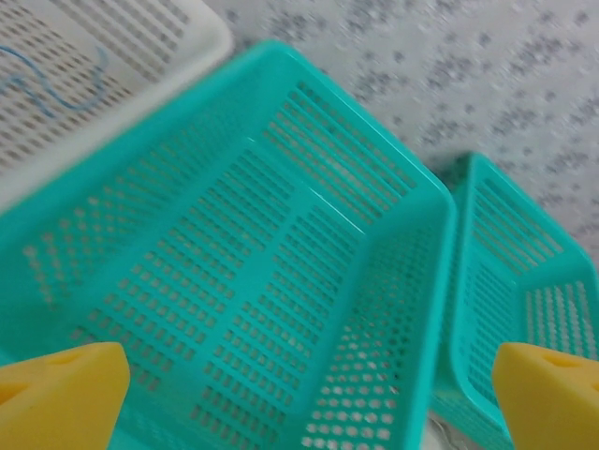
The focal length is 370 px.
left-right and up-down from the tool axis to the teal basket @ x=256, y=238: left by 2.0 inches; down by 3.8 inches
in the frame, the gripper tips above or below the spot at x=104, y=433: above
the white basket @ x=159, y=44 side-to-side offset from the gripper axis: left by 5.5 inches
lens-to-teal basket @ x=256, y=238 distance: 14.3 inches
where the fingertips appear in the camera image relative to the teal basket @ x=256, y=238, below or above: below
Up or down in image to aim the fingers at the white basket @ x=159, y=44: up
